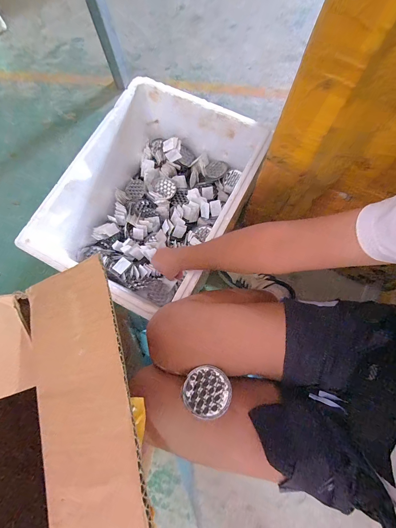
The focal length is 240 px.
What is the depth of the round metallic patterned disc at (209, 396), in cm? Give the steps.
Endpoints: (206, 365), (206, 420)
Real size ≈ 8.8 cm
Apparent size = 420 - 365 = 55 px
Depth = focal length · real size / apparent size = 240 · 8.8 / 55 = 38.4 cm
